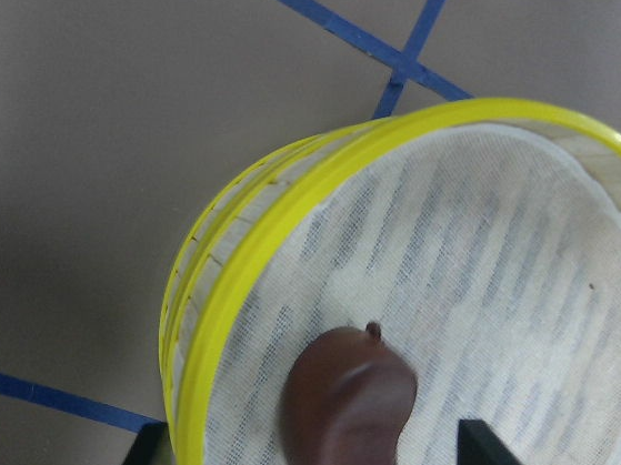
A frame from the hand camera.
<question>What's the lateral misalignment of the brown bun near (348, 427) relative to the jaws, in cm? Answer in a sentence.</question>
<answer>To line the gripper up with the brown bun near (348, 427), it needs to move 1.3 centimeters right.</answer>
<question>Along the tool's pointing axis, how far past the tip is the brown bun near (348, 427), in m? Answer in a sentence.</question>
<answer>Along the tool axis, the brown bun near (348, 427) sits beyond the tool tip by 0.007 meters.</answer>
